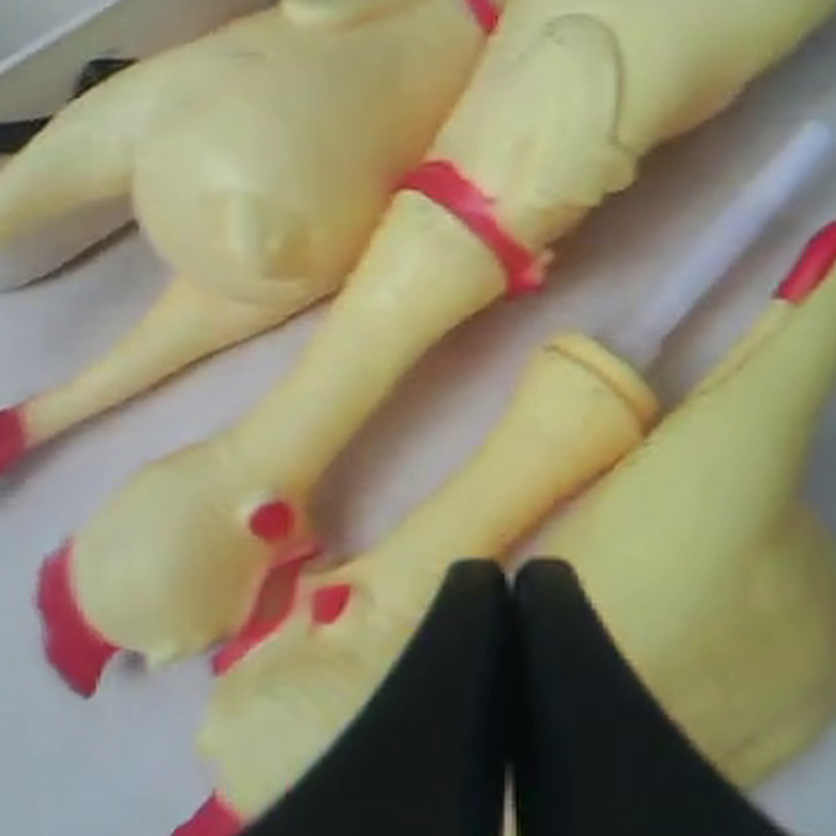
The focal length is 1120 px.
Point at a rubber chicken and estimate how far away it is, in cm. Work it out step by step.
Position in the image: (263, 140)
Edges: (128, 71), (275, 326)
Size in the image = √((275 - 128)² + (326 - 71)²) = 294 px
Physical size ≈ 8.7 cm
Depth = focal length · physical size / size in the image = 1120 · 8.7 / 294 = 33.1 cm
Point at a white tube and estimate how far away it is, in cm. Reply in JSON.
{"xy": [633, 334], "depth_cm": 34.9}
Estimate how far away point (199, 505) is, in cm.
29.7
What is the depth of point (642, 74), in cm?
30.6
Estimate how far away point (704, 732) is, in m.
0.259
